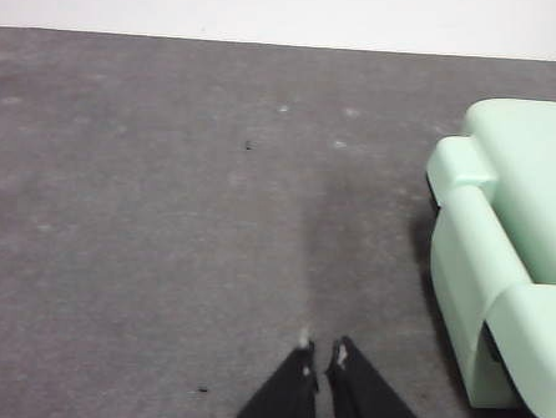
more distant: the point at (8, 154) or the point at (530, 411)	The point at (8, 154).
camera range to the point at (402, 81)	0.610m.
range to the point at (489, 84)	0.614m.
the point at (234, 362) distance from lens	0.269m.
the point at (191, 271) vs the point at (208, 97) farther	The point at (208, 97).
